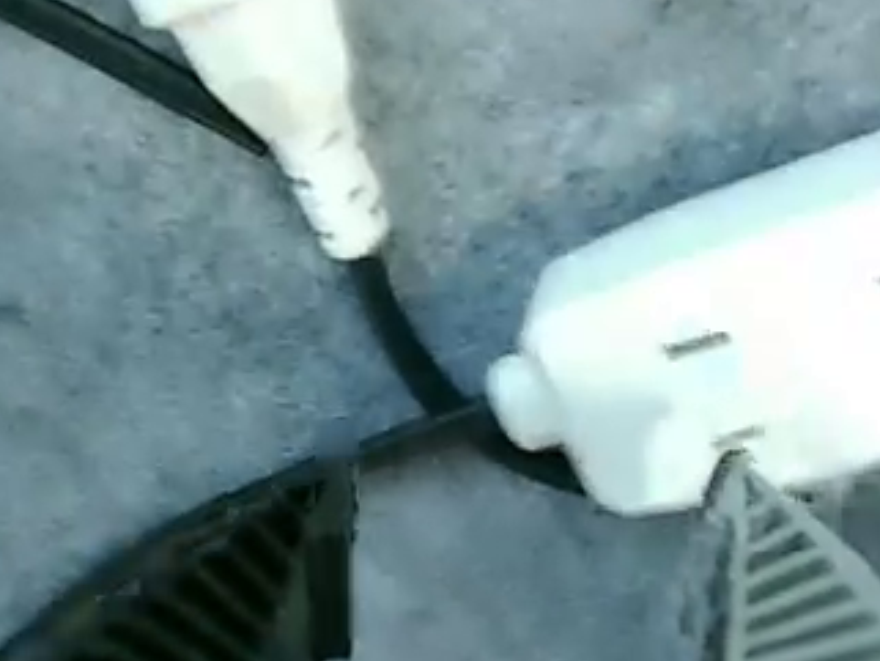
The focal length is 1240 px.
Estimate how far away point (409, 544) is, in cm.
18.9
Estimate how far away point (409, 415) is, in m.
0.180
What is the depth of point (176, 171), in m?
0.169
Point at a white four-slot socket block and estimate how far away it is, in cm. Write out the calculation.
Position in the image: (832, 316)
Opposite edges: (714, 192), (808, 485)
Size in pixels = √((808 − 714)² + (485 − 192)²) = 308 px
Actual size ≈ 3.9 cm
Distance from the camera = focal length × actual size / size in pixels = 1240 × 3.9 / 308 = 15.7 cm
